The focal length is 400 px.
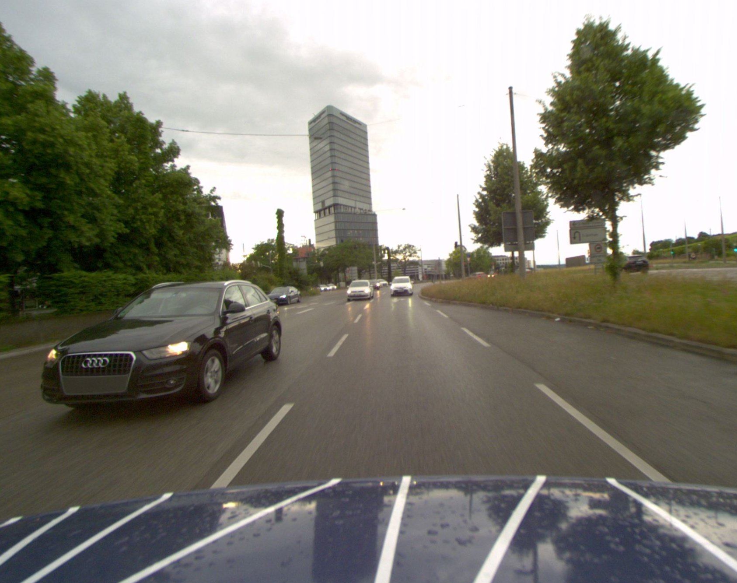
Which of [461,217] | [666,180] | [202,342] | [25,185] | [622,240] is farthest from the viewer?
[461,217]

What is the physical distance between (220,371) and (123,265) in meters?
20.9

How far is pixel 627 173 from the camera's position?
38.7ft

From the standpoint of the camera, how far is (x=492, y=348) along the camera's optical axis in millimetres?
8723

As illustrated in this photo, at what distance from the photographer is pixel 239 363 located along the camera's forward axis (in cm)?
630

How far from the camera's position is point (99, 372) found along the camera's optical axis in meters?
4.77

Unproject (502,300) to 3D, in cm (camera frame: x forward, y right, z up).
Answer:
(1663, 584, -37)

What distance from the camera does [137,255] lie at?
23859 mm

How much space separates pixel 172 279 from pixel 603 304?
22.2m

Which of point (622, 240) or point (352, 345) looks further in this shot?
point (622, 240)

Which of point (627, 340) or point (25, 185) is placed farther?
point (25, 185)

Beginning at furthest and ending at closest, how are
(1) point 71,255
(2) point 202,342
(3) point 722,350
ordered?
(1) point 71,255
(3) point 722,350
(2) point 202,342

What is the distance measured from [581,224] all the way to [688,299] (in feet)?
33.3

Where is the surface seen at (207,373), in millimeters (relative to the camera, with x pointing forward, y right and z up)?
(5418, -2031, -1046)

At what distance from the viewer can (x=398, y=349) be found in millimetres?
9147

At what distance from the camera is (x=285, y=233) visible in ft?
183

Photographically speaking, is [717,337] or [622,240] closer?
[717,337]

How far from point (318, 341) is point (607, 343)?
715 cm

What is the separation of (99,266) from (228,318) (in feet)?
65.9

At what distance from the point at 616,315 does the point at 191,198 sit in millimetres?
26093

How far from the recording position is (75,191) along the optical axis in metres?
16.7

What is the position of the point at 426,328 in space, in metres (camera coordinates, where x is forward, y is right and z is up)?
(12.23, 1.88, -1.15)

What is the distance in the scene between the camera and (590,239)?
18238 mm
